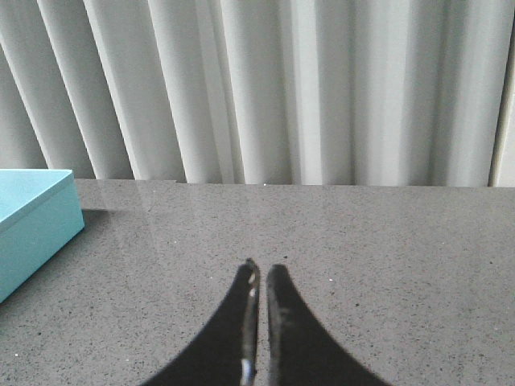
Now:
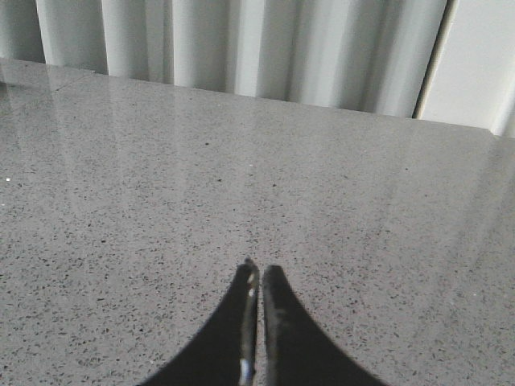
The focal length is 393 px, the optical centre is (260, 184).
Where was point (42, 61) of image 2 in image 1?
[131, 178]
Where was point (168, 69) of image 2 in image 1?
[239, 171]
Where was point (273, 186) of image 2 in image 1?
[356, 306]
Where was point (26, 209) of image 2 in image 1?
[145, 364]
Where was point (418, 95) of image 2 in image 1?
[490, 164]
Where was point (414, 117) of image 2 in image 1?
[489, 185]
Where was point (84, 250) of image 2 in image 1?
out of view
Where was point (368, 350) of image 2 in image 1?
out of view
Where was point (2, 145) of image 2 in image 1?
[115, 289]
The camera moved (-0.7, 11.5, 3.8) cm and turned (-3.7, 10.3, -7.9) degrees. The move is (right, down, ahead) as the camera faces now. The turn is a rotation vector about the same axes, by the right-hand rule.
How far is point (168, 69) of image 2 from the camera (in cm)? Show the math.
Same point in image 1: (239, 171)
Lens distortion: small
With the camera's turn undone = (239, 171) rotated by (3.7, -10.3, 7.9) degrees = (170, 137)
Disparity in y = 137 - 69 = 68 px
Pixels from centre = 137 - 184 = -47 px
Depth = (focal length * move down - pixels from centre * move ahead) / disparity = (393 * 11.5 - (-47) * 3.8) / 68 = (4519.5 - (-178.6)) / 68 = 4698.1 / 68 = 69.1 cm
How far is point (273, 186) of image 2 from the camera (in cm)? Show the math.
Same point in image 1: (356, 306)
Lens distortion: small
With the camera's turn undone = (356, 306) rotated by (3.7, -10.3, 7.9) degrees = (268, 283)
Disparity in y = 283 - 186 = 97 px
Pixels from centre = 283 - 184 = 99 px
Depth = (focal length * move down - pixels from centre * move ahead) / disparity = (393 * 11.5 - 99 * 3.8) / 97 = (4519.5 - 376.2) / 97 = 4143.3 / 97 = 42.7 cm
